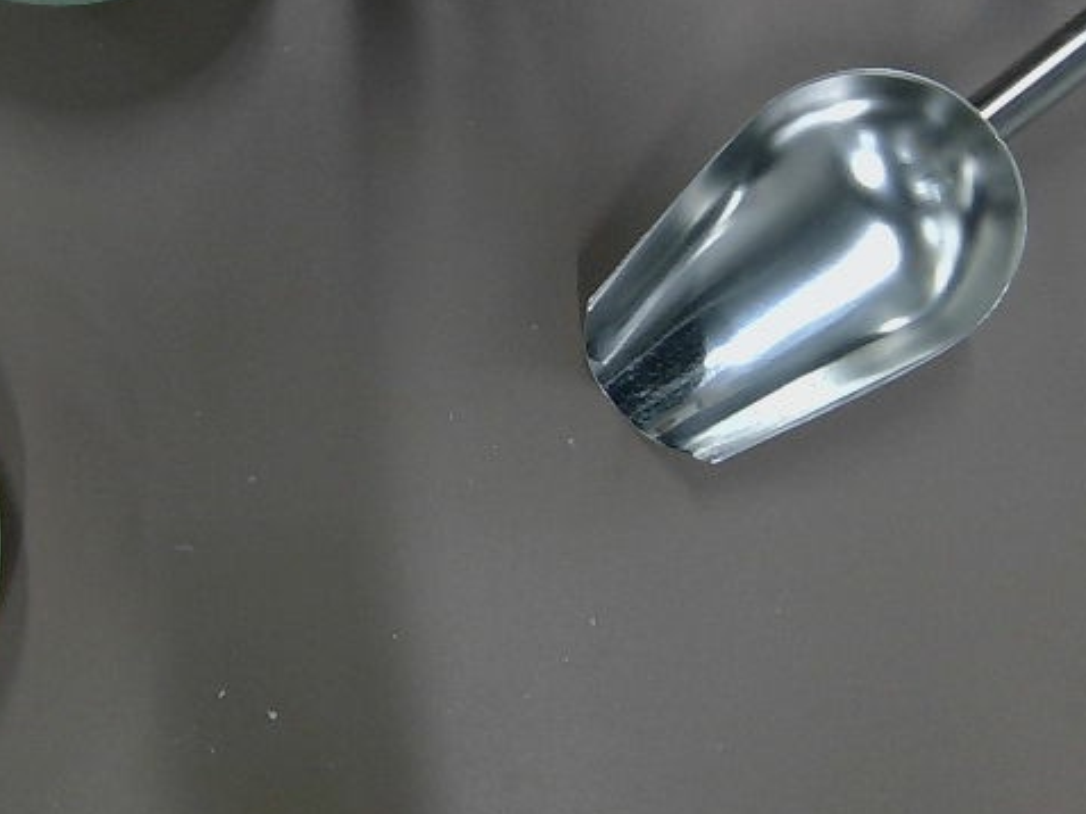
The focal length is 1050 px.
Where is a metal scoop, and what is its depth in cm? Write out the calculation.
Pixel: (814, 264)
Edges: (840, 73), (970, 333)
Span in pixels = sqrt((970 - 840)**2 + (333 - 73)**2) = 291 px
Physical span ~ 9.4 cm
Depth = focal length * physical span / span in pixels = 1050 * 9.4 / 291 = 33.9 cm
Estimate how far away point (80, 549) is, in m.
0.376
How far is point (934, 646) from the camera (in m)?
0.366
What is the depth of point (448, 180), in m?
0.380
